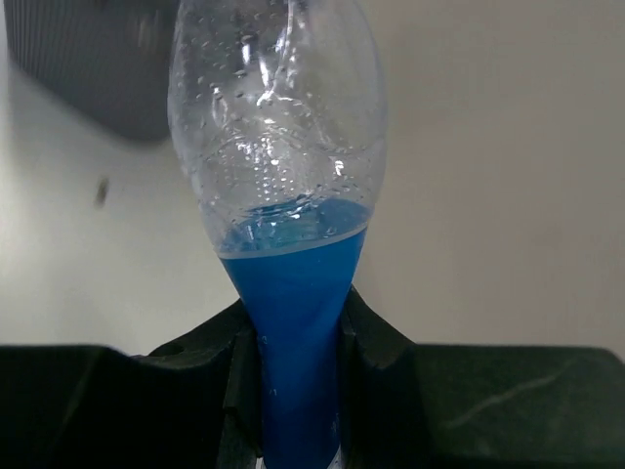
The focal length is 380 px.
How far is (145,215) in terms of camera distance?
18.92 inches

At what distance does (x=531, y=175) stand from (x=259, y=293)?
1.415 feet

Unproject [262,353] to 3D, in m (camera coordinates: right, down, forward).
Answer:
(-0.015, 0.031, 0.099)

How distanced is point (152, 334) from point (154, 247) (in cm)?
10.6

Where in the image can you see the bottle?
[278,147]

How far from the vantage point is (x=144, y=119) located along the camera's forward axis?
419 millimetres

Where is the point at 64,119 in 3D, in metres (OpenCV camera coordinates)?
(-0.299, -0.131, 0.442)

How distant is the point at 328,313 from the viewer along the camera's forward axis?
3.77 inches

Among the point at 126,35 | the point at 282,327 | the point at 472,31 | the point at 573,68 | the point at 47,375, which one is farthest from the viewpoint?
the point at 472,31

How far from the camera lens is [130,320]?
443 millimetres

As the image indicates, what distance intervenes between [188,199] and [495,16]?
1.441 ft

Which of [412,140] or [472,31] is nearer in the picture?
[472,31]

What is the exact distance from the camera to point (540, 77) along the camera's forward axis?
41.0 cm

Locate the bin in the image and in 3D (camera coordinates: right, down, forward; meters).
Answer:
(89, 59), at (-0.213, -0.159, 0.348)

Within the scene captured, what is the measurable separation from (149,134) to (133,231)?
4.68 inches

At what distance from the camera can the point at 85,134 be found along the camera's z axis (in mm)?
453

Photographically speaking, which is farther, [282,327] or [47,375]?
[282,327]

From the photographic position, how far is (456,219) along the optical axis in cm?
51.2

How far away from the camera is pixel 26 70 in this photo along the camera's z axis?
1.313ft
